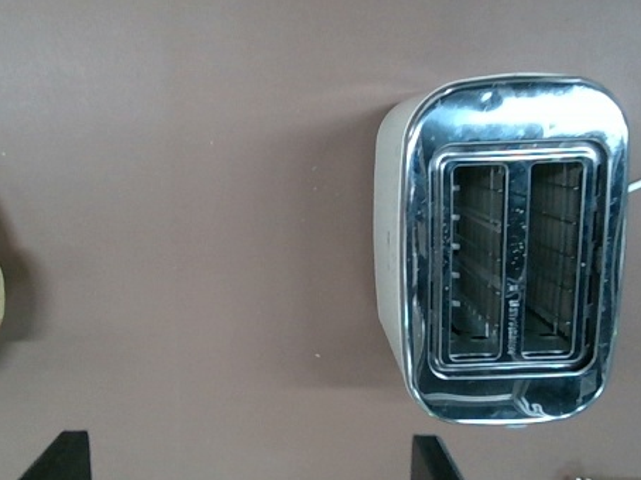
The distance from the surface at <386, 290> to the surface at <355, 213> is 113 millimetres.
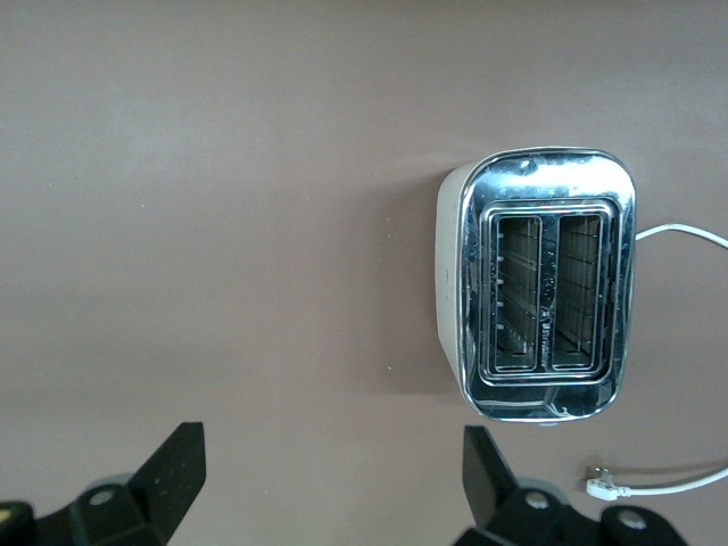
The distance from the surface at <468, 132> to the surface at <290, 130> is 218 millimetres.
